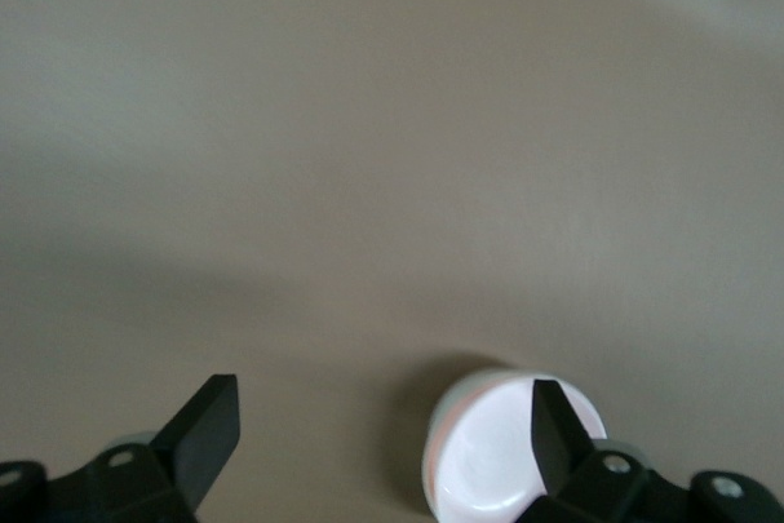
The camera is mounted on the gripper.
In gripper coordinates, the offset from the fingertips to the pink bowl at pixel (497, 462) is 2.5 inches to the right, 4.4 inches down and 6.0 inches forward.
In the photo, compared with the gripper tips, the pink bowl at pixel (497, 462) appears lower.
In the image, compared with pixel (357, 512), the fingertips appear higher.
